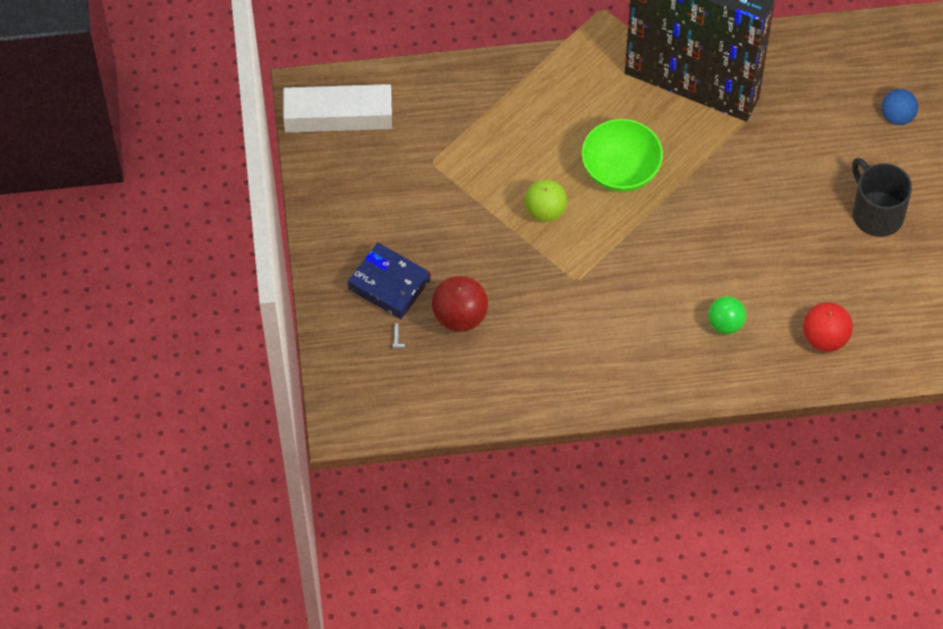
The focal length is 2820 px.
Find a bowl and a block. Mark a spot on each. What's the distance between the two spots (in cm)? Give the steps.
Bowl: at (622, 155), depth ~ 436.0 cm
Block: at (337, 108), depth ~ 435.8 cm
Offset across the image ~ 44.7 cm
Depth offset = 436.0 - 435.8 = 0.2 cm
Total distance = sqrt(offset across the image**2 + depth offset**2) = sqrt(44.7**2 + 0.2**2) = 44.7 cm
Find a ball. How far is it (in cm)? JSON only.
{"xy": [900, 107], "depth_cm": 434.2}
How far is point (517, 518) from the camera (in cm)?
510.7
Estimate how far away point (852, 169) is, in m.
4.310
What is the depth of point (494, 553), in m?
5.075
